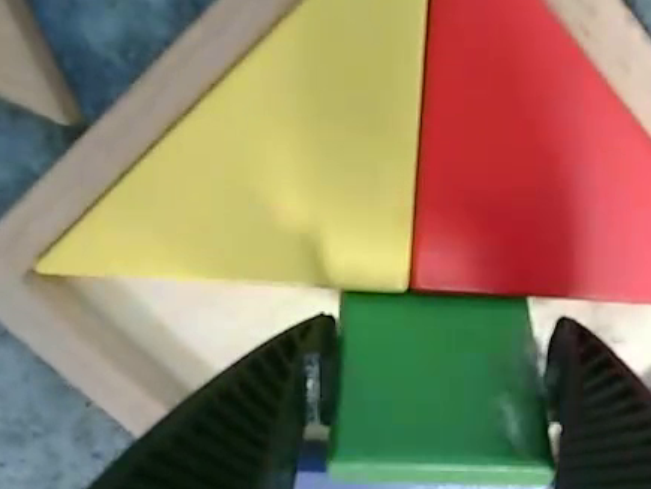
- farther one between the square wooden tray at column 69, row 301 and the green square at column 434, row 391: the square wooden tray
- point column 235, row 316 behind the red triangle at column 546, row 150 (depth): 25 mm
- line length the green square at column 434, row 391 to the yellow triangle at column 279, row 133: 50 mm
- the yellow triangle at column 279, row 133 distance from viewpoint: 116 mm
- relative depth point column 204, row 3 wrt point column 262, row 476: 29 mm
- viewer distance to point column 482, row 88: 109 mm
